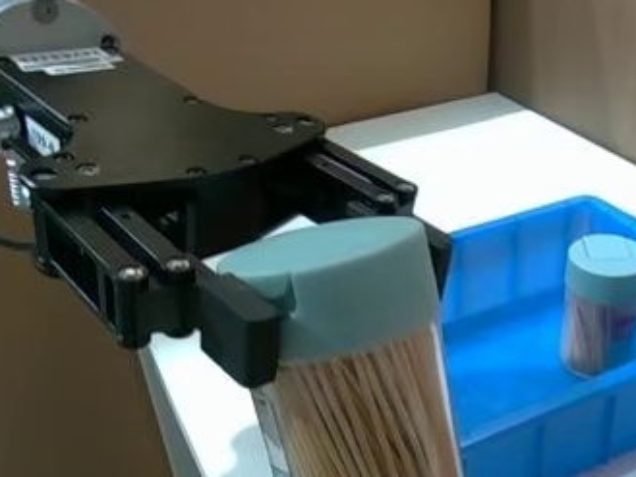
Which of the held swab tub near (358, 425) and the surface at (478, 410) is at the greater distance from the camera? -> surface at (478, 410)
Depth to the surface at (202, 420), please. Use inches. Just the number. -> 18.6
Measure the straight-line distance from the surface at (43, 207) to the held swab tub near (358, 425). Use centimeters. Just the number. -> 8.8
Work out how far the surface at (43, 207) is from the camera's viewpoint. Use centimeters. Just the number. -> 18.4
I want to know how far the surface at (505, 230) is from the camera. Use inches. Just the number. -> 20.3
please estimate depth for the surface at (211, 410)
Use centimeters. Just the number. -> 48.0
